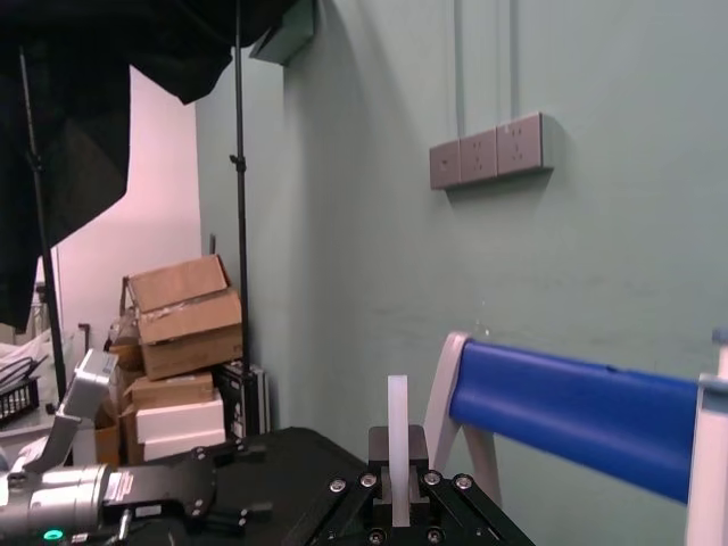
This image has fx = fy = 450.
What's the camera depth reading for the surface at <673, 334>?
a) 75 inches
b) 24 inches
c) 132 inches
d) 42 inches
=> b
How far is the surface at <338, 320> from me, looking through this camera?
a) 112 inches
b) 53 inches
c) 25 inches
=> b
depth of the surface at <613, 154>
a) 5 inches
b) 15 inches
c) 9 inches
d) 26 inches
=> d
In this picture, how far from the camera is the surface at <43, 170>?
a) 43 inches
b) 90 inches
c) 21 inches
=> a
